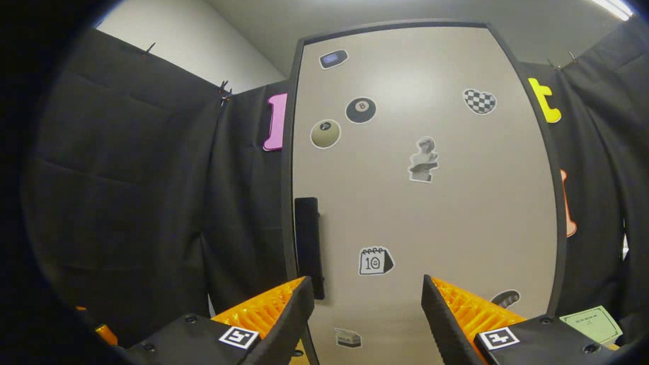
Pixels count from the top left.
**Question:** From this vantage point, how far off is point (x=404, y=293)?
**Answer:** ~23.4 cm

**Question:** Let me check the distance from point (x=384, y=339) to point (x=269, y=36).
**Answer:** ~267.4 cm

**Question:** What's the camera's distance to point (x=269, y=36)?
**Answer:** ~187.7 cm

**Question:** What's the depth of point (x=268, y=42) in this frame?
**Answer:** ~197.8 cm

